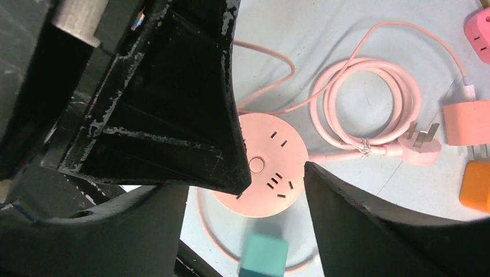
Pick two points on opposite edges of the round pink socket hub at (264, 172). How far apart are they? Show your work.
Real size ≈ 9.7 cm
Edge pixels: (249, 216), (282, 120)
Size in the image = √((282 - 249)² + (216 - 120)²) = 102 px
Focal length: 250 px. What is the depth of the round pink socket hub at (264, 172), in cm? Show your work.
Distance from the camera = focal length × real size / size in the image = 250 × 9.7 / 102 = 23.8 cm
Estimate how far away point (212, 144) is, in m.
0.10
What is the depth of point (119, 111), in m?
0.08
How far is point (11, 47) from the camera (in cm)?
4.7
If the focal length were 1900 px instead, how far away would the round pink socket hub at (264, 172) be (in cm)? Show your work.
Distance from the camera = focal length × real size / size in the image = 1900 × 9.7 / 102 = 180.7 cm
